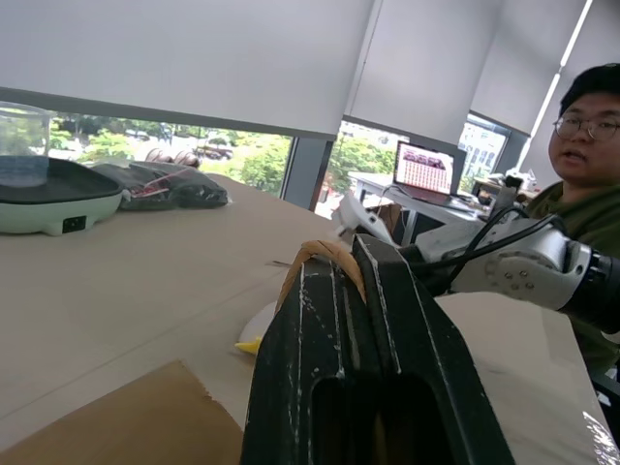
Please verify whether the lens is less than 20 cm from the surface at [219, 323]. Nope.
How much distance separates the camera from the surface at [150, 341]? 31.6 cm.
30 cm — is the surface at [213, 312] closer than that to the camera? Nope.
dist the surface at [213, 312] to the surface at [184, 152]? 85.5 cm.
